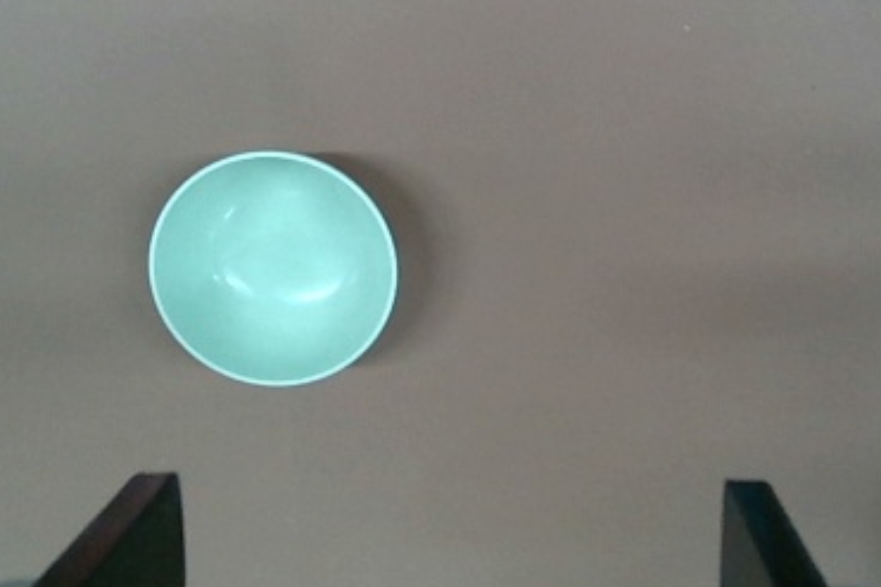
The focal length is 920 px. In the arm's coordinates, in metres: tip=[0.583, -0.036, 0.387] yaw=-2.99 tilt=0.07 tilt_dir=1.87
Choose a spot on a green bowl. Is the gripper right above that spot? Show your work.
Green bowl: pixel (274, 269)
Going straight down, the gripper lands at: (489, 147)
Gap right in the picture ≈ -0.130 m
Gap up in the picture ≈ -0.072 m
Picture right, in the arm's axes = (cos(yaw), sin(yaw)) = (cos(-2.99), sin(-2.99)) = (-0.989, -0.151)
Picture up, in the arm's axes = (-sin(yaw), cos(yaw)) = (0.151, -0.989)
Move = gap right × picture right + gap up × picture up = -0.130 × (-0.989, -0.151) + (-0.072) × (0.151, -0.989) = (0.118, 0.091) m
Target = tip + move = (0.583, -0.036) + (0.118, 0.091) = (0.701, 0.055) m
Length of the move = √(0.118² + 0.091²) = 0.149 m
Lined up (within 0.02 m)? 0.149 ≥ 0.02, so no
